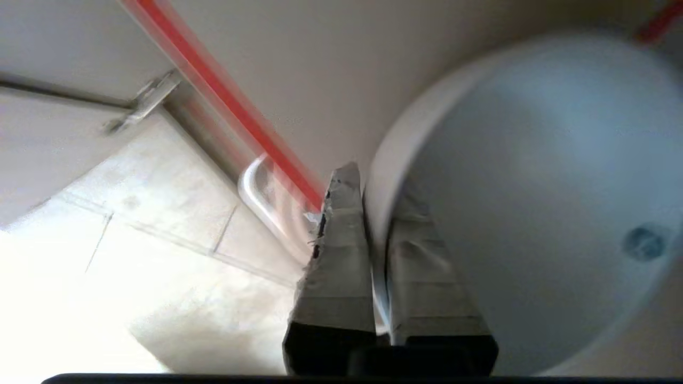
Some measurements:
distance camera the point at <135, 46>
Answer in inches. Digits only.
12.0
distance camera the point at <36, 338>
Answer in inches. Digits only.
23.9
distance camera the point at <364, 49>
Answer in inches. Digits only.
5.6
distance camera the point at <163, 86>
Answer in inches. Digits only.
16.4
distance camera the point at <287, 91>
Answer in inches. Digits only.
5.7
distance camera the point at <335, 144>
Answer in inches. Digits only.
6.0
